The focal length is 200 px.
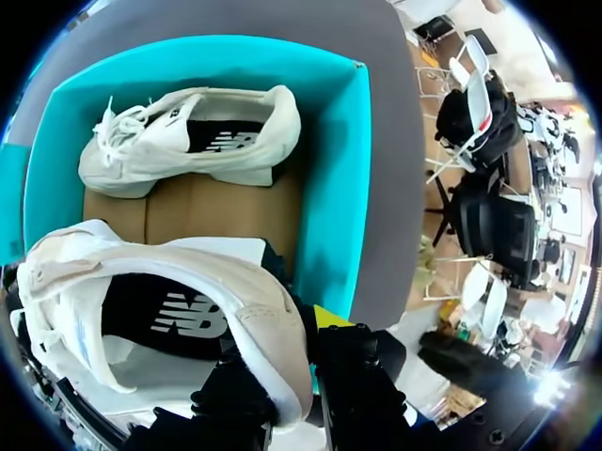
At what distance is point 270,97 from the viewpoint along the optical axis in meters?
0.137

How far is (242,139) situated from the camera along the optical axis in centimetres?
18.8

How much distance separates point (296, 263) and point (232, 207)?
0.107 m

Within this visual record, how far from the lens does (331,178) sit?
0.173 meters

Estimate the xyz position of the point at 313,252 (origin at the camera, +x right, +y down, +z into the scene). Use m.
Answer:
(0.015, 0.022, 0.201)

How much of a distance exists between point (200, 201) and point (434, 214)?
1.568m

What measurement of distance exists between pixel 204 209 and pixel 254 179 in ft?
0.237

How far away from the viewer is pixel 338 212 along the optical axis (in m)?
0.156

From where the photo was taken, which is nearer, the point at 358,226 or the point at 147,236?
the point at 358,226

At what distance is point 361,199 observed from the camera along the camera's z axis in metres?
0.129

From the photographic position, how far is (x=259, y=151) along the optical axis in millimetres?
144

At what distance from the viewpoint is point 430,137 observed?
4.005 feet

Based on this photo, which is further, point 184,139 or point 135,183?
point 135,183

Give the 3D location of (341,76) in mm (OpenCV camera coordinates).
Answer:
(38, -136, 134)

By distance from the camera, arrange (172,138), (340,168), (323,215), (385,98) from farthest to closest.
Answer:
(385,98), (323,215), (340,168), (172,138)

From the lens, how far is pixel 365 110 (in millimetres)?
123

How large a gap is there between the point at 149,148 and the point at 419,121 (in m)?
0.436

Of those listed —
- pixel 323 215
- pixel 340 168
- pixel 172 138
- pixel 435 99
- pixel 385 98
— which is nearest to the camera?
pixel 172 138

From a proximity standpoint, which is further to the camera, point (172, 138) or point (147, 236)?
point (147, 236)

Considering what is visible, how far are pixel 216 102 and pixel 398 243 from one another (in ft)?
1.085

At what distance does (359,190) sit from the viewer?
129 mm

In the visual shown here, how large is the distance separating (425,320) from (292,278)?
183.5 cm

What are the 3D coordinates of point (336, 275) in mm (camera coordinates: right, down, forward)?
(29, 35, 149)
